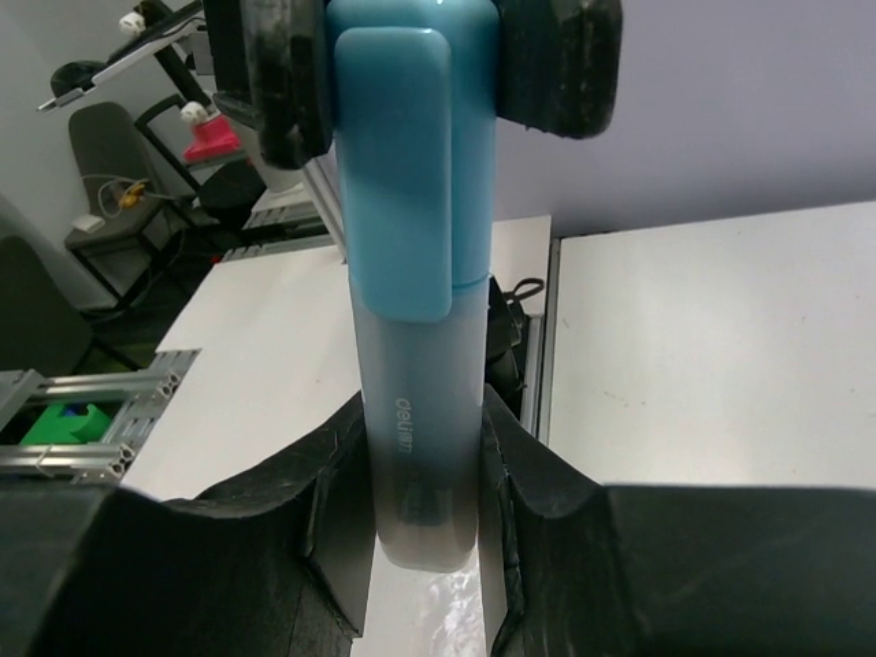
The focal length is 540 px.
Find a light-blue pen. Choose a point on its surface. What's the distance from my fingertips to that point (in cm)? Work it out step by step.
Where the fingertips would meet: pixel (428, 393), depth ≈ 14.9 cm
Light-blue pen: pixel (415, 60), depth ≈ 6.6 cm
Ahead = object depth - fingertip depth = 6.6 - 14.9 = -8.3 cm
Right of the fingertips ≈ 0.2 cm
Down from the fingertips ≈ -5.2 cm
Total distance = √(ahead² + right² + down²) = √((-8.3)² + 0.2² + (-5.2)²) = 9.8 cm
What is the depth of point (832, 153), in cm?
62.9
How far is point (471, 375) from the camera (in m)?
0.10
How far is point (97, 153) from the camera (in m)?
2.42
